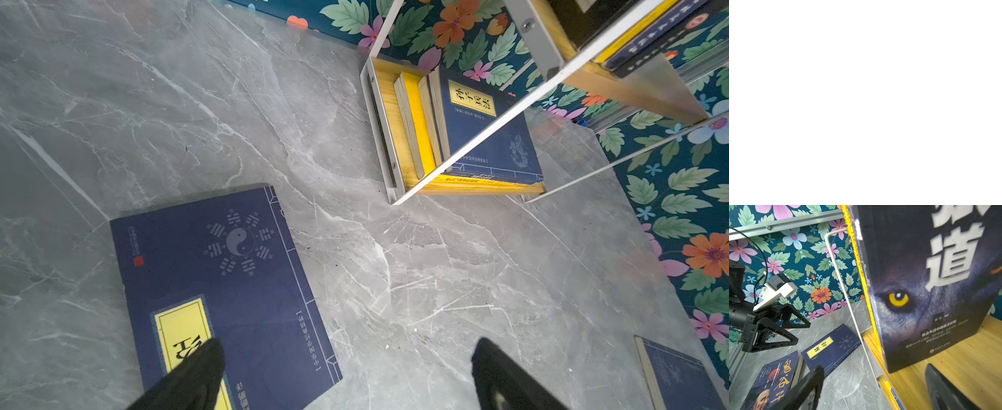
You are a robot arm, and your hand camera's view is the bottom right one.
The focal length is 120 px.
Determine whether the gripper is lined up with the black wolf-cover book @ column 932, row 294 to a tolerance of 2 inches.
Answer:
No.
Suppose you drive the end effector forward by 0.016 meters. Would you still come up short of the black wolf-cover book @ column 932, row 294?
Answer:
Yes.
